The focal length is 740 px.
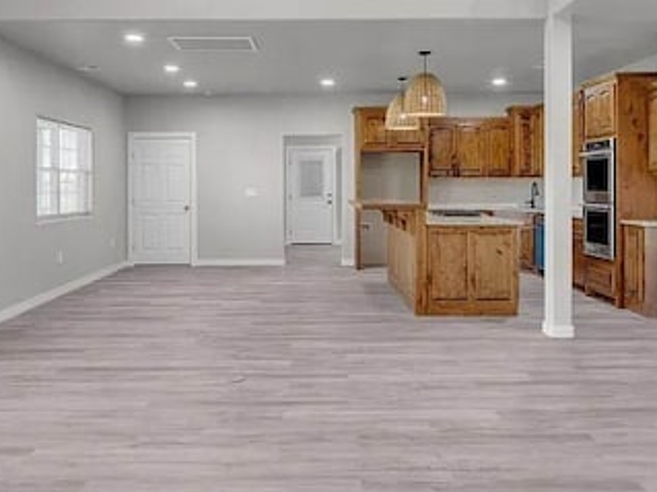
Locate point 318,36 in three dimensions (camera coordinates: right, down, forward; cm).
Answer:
(-9, -176, 605)

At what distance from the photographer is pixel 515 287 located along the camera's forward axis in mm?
6886

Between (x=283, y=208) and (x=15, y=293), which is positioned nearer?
(x=15, y=293)

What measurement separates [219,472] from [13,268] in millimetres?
4151

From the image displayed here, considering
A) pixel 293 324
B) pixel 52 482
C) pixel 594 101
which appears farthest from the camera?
pixel 594 101

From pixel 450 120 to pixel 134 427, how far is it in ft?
25.2

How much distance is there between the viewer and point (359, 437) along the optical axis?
11.9 feet

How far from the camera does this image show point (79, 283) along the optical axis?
8373mm

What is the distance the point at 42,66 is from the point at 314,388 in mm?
4602

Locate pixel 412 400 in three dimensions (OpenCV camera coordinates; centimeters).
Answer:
(44, 83, 423)

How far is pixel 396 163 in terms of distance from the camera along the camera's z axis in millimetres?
10859

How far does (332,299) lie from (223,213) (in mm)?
3376

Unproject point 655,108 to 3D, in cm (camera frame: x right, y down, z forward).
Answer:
(295, -128, 696)

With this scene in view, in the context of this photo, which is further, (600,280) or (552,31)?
(600,280)

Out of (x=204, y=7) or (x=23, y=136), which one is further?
(x=23, y=136)

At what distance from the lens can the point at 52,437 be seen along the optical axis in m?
3.50

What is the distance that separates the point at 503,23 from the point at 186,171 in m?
5.83

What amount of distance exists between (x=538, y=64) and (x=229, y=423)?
584 centimetres

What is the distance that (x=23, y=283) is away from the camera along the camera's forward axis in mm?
6722

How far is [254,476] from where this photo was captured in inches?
123

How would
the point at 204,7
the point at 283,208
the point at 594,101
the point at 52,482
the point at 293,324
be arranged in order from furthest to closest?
the point at 283,208
the point at 594,101
the point at 293,324
the point at 204,7
the point at 52,482

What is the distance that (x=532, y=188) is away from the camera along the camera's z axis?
418 inches

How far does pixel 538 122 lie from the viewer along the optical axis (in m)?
10.2
